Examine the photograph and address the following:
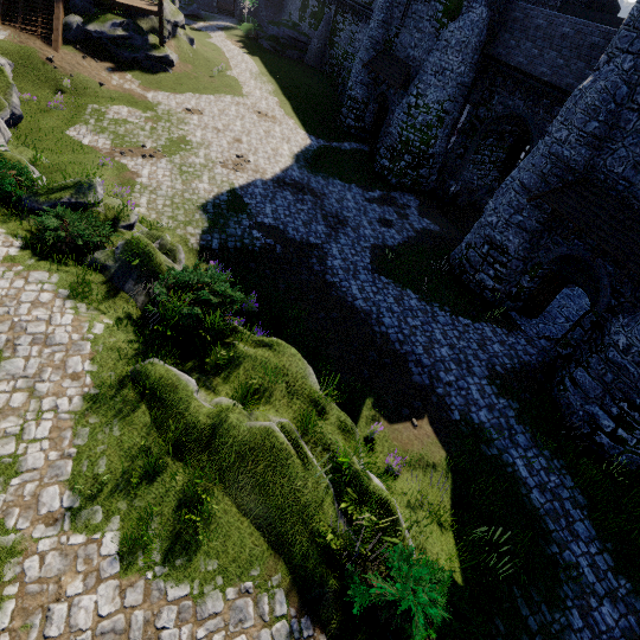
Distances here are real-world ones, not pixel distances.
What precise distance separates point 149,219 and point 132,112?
1207cm

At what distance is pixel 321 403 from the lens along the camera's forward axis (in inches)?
351

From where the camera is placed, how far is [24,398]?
24.9ft

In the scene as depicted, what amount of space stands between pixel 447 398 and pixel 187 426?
9054mm

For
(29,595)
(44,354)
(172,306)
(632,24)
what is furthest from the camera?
(632,24)

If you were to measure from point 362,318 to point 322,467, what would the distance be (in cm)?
791

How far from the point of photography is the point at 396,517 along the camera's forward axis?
761cm

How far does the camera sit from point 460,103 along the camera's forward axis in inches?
908

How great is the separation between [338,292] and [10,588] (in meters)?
12.5

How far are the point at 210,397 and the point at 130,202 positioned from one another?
1143cm

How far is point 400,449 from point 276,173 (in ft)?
55.2

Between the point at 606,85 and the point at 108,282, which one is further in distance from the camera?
the point at 606,85

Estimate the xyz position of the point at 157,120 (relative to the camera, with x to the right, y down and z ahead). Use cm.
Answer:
(-993, -1223, 2272)

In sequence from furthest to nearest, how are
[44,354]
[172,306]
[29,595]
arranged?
1. [172,306]
2. [44,354]
3. [29,595]

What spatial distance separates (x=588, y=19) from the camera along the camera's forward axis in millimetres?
19463

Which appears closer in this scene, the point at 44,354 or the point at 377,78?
the point at 44,354

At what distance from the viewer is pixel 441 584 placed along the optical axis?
7746 mm

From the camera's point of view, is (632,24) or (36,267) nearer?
(36,267)

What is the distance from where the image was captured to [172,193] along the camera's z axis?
17.5 m

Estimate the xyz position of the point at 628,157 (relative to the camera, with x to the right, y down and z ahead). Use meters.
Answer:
(10.85, -5.75, 12.79)

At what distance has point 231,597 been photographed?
6.32 m

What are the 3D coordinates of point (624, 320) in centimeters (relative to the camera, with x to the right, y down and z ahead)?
(1057, -1, 1296)

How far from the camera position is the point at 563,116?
47.1 feet
